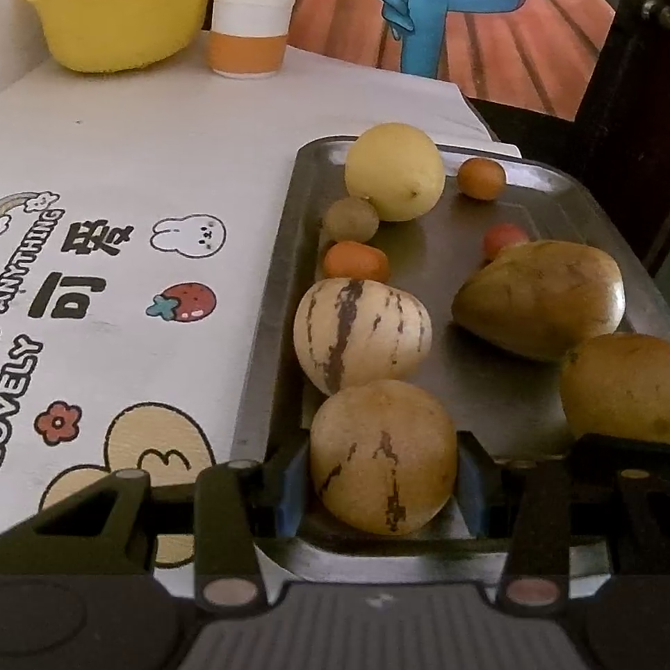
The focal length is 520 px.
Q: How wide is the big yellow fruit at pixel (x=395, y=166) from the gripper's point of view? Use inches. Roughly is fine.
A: Roughly 2 inches.
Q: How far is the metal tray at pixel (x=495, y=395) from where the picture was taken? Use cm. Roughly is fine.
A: The metal tray at pixel (x=495, y=395) sits about 21 centimetres away.
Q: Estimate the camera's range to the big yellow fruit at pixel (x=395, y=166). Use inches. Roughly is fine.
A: Close to 10 inches.
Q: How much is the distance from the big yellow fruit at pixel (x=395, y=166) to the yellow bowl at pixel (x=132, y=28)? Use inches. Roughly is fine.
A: Just about 12 inches.
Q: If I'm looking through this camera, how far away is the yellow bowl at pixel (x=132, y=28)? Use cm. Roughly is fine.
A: About 37 centimetres from the camera.
